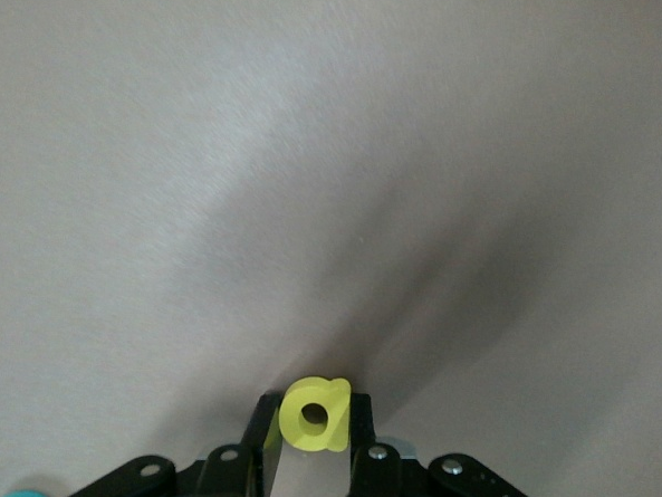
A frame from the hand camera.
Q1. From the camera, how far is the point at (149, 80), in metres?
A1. Depth: 0.14 metres.

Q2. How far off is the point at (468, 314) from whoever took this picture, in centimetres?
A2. Somewhere near 15 centimetres.

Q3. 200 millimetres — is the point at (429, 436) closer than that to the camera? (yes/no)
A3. Yes.

